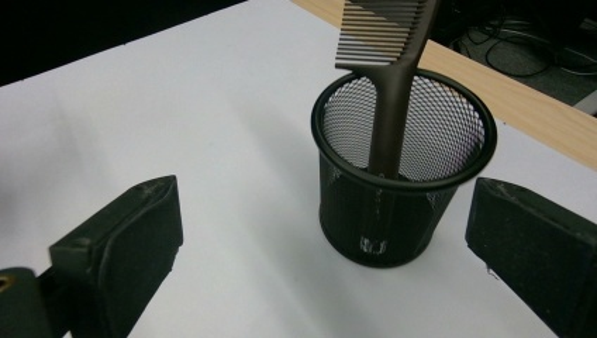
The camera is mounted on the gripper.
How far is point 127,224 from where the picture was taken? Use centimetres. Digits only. 6.3
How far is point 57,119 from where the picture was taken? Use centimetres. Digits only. 32.8
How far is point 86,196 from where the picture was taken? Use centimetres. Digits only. 26.1
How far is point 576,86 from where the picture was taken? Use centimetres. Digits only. 124.0
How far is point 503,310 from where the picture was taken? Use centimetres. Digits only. 18.4
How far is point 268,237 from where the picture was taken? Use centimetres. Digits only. 22.6
